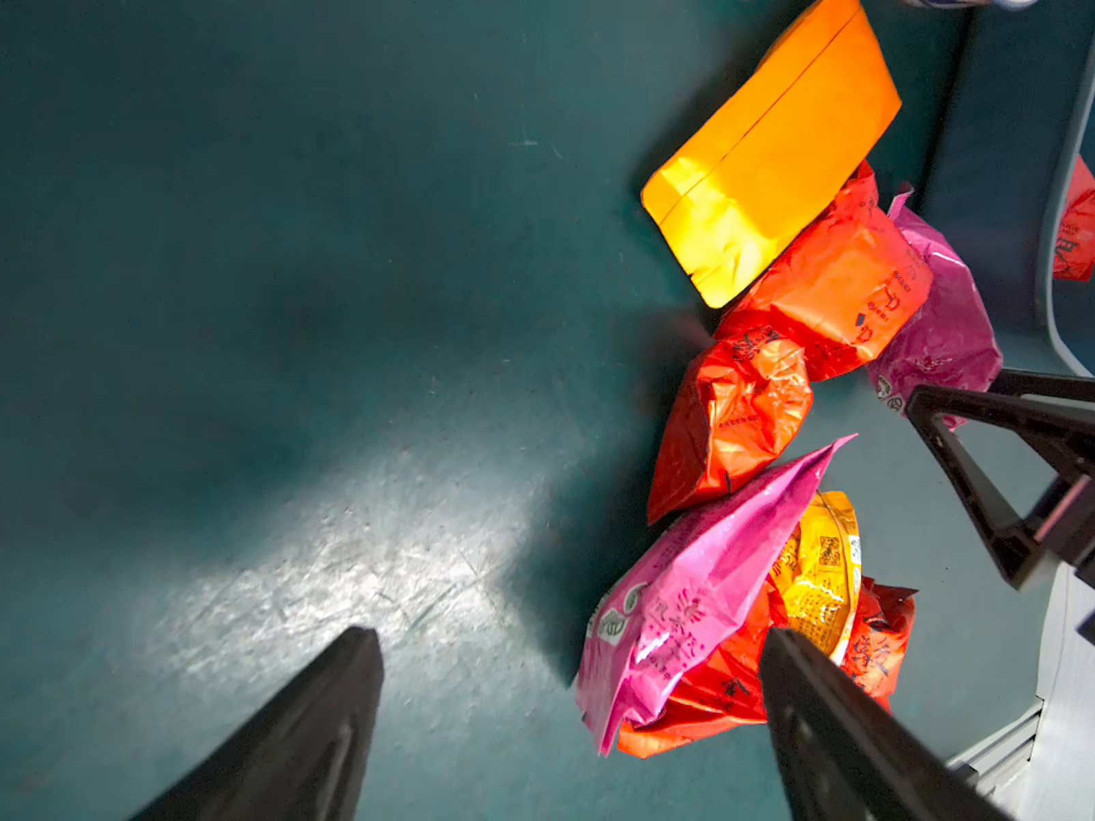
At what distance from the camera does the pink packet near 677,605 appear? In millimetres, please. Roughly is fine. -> 150
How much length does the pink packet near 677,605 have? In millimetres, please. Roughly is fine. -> 126
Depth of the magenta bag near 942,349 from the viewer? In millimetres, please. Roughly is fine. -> 214
